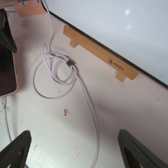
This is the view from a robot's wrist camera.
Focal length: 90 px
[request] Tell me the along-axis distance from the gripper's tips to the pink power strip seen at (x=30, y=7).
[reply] 326 mm
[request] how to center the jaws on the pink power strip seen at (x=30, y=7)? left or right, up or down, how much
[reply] 148 mm to the left, 159 mm up
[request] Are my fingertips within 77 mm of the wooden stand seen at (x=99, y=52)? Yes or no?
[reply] no
